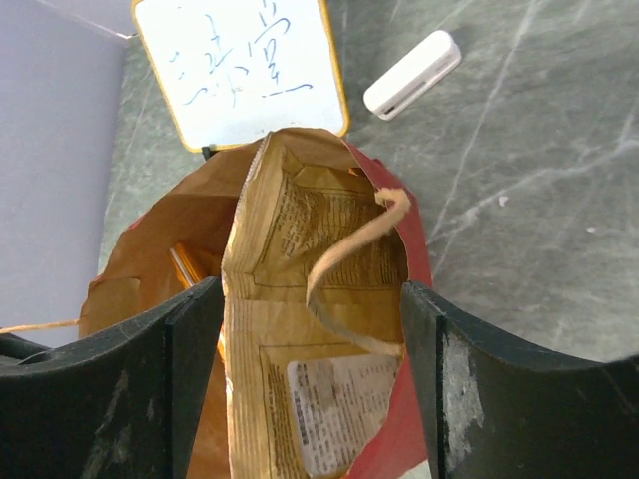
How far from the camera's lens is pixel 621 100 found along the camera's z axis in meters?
0.327

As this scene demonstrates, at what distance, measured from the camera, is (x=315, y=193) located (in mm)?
246

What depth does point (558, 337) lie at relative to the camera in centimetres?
34.4

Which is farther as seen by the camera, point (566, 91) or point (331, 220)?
point (566, 91)

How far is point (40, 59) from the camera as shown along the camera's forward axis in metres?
0.713

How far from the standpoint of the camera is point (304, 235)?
23.6 cm

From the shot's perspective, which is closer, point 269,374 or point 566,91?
point 269,374

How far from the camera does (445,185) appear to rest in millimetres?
409

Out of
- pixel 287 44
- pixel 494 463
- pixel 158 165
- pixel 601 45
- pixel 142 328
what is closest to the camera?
pixel 494 463

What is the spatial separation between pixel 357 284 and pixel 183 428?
192mm

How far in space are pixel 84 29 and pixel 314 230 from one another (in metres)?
0.804

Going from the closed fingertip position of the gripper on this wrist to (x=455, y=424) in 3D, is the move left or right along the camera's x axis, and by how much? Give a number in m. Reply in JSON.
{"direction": "right", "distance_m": 0.027}

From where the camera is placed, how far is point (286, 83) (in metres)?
0.458

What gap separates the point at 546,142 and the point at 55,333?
91.2 centimetres

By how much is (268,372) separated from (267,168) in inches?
4.34

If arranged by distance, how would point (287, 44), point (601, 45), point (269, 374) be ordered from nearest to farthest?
point (269, 374) → point (601, 45) → point (287, 44)

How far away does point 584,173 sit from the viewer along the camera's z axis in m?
0.339

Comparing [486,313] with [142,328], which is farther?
[486,313]

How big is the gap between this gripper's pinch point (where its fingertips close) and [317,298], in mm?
91

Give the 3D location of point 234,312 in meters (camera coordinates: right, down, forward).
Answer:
(-0.048, 0.040, 0.204)

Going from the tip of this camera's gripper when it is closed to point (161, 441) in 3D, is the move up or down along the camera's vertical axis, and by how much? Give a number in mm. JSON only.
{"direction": "down", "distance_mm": 26}

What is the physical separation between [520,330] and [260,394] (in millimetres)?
268

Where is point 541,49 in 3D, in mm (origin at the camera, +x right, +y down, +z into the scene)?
(200, -175, 363)

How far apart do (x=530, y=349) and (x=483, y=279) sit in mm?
328

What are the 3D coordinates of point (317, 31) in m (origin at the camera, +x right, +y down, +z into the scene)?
(-0.010, -0.214, 0.407)

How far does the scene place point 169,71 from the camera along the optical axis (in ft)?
1.787

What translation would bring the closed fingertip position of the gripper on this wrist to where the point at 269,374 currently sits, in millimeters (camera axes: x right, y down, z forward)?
(-28, 56, 58)
